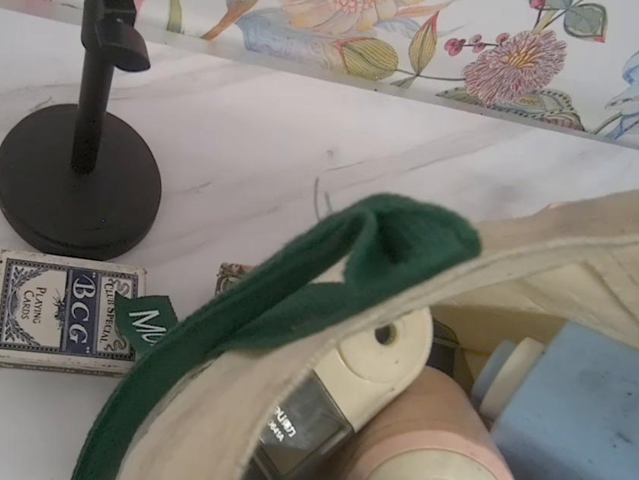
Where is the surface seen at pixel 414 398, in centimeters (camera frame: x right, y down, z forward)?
(3.0, 5.2, 18.9)

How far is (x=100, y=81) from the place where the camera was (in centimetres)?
25.2

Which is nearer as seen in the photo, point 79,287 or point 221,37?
point 79,287

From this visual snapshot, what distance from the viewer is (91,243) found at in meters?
0.300

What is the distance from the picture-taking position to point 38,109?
322 mm

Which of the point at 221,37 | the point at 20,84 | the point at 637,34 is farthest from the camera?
the point at 637,34

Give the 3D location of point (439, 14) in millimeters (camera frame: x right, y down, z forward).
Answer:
(89, -174, 504)

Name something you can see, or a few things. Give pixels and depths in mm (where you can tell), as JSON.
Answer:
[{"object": "tote bag", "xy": [637, 242]}, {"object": "card deck", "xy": [64, 310], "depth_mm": 269}]

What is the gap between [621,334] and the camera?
0.202 m

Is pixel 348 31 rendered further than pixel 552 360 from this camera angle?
Yes

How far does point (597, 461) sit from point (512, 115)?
476 mm

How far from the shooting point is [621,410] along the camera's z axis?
195mm

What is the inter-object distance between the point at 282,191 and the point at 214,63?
119 millimetres

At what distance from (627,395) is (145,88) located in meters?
0.340

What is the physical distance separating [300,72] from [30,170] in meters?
0.265

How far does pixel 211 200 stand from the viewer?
374 mm

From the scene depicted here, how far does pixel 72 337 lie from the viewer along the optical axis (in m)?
0.265

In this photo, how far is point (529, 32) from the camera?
541mm
